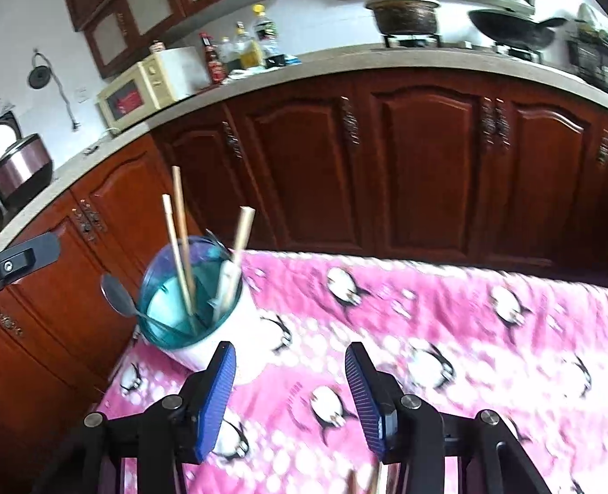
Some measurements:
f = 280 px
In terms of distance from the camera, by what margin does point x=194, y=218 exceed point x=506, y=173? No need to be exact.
575mm.
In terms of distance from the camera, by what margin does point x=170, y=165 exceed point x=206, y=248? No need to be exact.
756mm.
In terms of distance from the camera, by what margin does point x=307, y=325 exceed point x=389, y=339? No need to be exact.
44mm.
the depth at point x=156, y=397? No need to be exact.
283mm.
